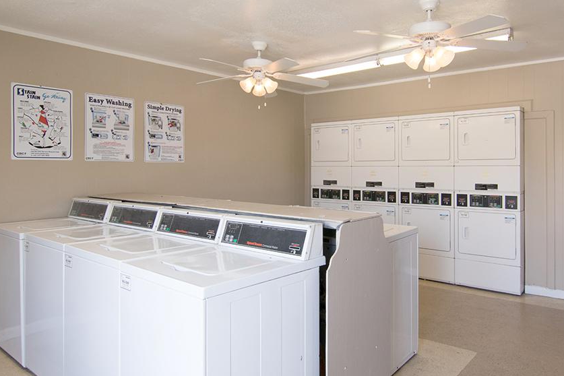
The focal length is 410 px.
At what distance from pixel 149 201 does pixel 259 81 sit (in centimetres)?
136

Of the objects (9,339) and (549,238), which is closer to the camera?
(9,339)

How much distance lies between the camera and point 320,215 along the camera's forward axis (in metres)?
2.21

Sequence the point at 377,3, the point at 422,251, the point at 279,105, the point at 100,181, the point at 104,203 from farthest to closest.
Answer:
the point at 279,105, the point at 422,251, the point at 100,181, the point at 104,203, the point at 377,3

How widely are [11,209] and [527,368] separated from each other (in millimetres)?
4130

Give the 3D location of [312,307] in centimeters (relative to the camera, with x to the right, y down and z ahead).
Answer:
(15, 57, 196)

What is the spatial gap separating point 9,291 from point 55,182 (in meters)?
1.04

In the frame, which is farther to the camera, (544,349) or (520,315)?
(520,315)

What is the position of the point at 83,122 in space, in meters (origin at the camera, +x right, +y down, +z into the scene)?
(-1.81, -0.61, 3.95)

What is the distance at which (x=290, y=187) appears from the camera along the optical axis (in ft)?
19.8

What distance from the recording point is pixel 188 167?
15.6 feet

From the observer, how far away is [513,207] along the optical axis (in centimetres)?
413

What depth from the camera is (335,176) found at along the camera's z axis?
5.64 metres

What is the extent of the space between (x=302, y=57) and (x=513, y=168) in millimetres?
2521

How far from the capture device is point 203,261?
195cm

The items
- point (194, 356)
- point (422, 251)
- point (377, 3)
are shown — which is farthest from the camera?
point (422, 251)

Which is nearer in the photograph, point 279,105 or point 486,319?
point 486,319

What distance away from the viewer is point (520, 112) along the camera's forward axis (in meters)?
4.04

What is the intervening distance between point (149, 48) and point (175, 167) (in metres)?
1.27

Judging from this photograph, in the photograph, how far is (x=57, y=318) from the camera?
254 centimetres

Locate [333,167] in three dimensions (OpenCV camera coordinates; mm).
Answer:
(728, -292, 5652)

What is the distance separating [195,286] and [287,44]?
9.34 ft

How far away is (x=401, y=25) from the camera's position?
316 cm
